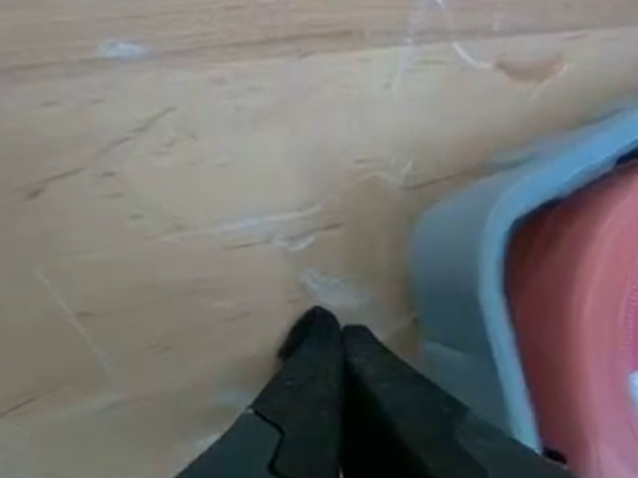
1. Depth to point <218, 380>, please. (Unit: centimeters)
9.8
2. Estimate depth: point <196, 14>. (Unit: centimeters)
9.3
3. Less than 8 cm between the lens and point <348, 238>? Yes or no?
no
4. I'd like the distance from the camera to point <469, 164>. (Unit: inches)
4.8
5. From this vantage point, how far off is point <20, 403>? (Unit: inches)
3.2
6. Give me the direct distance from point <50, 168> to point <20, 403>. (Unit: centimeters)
3.2
